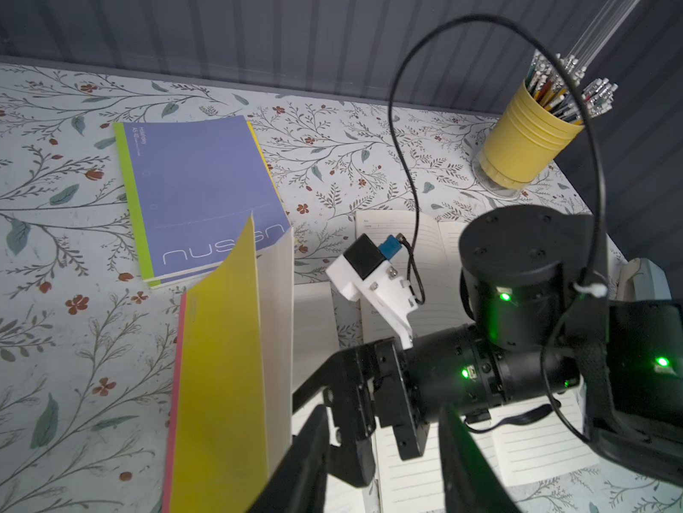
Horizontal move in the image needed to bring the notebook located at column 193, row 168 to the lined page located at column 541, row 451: right.
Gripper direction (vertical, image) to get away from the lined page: up.
